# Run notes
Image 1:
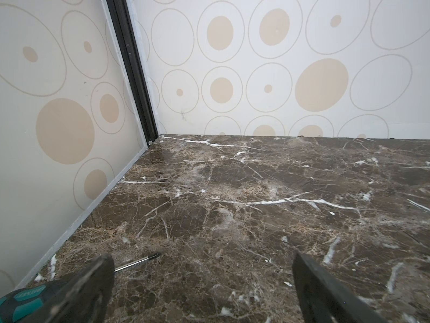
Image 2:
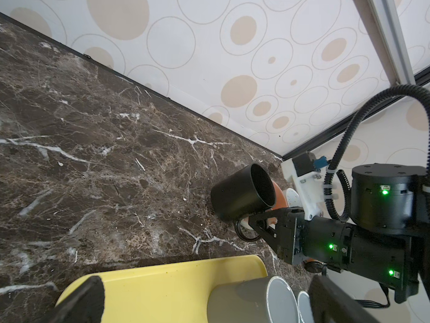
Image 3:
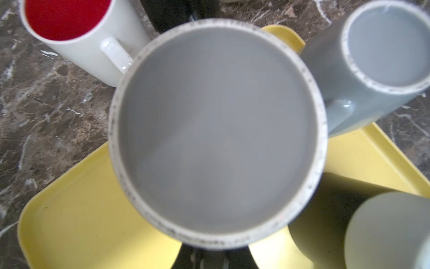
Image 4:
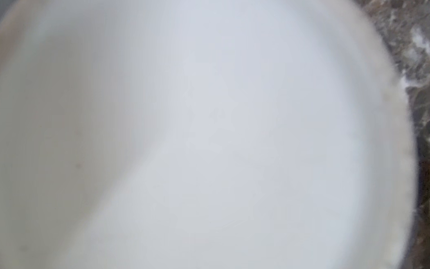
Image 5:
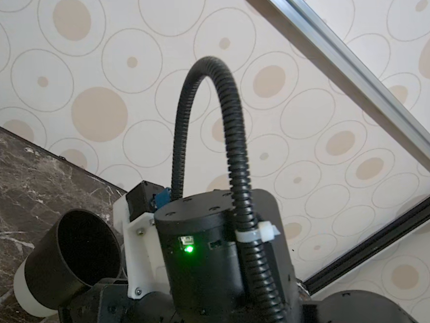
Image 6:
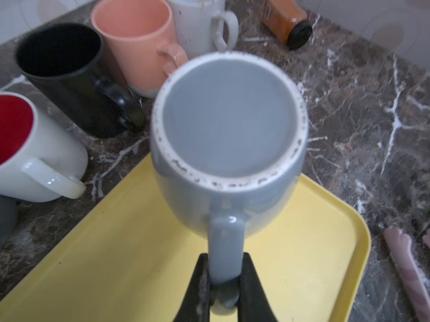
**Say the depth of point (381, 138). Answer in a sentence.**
I'd estimate 10 in.

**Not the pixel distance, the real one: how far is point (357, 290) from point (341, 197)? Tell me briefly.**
About 4 in, straight-line.

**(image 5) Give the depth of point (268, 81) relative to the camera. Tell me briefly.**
25 in, roughly.

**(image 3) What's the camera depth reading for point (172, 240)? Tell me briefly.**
Looks like 7 in.

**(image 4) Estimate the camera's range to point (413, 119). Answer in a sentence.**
I'd say 7 in.

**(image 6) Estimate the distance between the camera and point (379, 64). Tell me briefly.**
Depth: 13 in.

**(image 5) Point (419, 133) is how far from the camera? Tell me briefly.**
Roughly 29 in.

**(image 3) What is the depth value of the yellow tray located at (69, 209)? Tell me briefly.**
Estimated at 7 in.

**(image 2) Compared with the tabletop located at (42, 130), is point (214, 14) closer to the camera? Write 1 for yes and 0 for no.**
0

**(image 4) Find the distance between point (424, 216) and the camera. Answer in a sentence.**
I'd say 7 in.

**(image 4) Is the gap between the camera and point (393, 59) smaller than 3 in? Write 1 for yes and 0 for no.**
0

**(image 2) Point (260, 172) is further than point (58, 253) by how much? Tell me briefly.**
Just about 7 in.

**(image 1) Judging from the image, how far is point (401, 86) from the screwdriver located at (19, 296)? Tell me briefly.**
approx 27 in

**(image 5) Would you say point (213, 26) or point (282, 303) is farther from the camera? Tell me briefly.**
Probably point (213, 26).

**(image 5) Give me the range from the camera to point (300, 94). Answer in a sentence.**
Point (300, 94) sits about 26 in away.

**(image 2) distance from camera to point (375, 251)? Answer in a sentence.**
The depth is 9 in.

